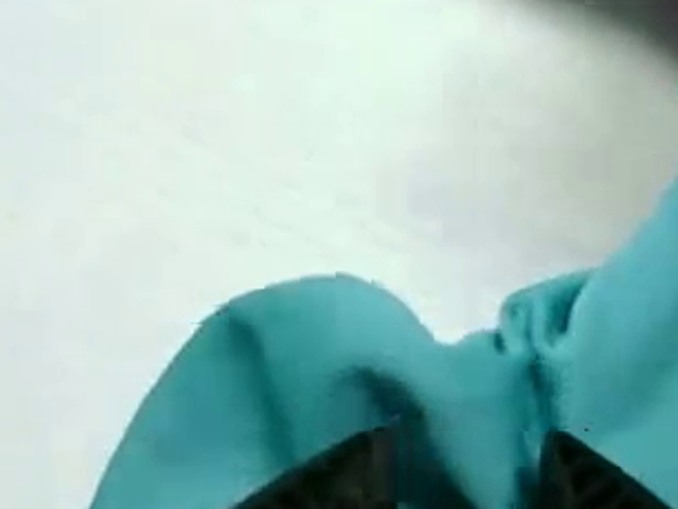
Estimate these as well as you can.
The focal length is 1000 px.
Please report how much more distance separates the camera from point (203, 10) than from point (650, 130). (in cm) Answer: 4.7 cm
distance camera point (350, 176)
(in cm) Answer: 20.7 cm
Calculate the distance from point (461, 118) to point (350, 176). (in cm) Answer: 2.5 cm
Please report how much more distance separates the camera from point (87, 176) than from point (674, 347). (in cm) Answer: 7.3 cm
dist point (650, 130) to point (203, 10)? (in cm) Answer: 10.5 cm
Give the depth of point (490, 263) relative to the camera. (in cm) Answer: 19.0 cm
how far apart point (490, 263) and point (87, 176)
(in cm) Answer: 9.5 cm
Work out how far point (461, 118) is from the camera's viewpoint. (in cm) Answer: 20.2 cm
